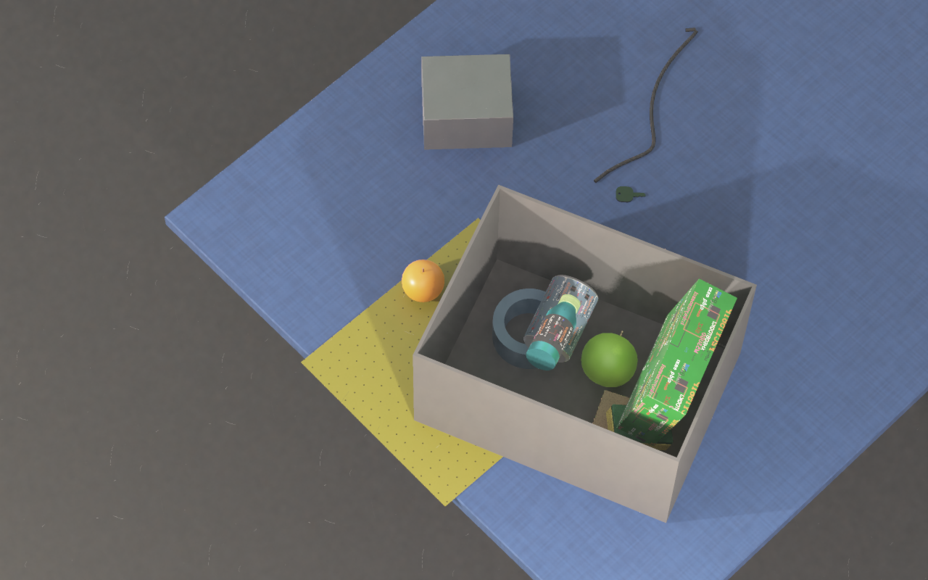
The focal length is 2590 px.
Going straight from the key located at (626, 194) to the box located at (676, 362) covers 0.5 m.
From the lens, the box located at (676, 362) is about 3.6 m away.
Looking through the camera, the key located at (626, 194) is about 4.0 m away.
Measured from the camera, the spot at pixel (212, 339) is 4.6 m away.
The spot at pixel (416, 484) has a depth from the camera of 4.5 m.
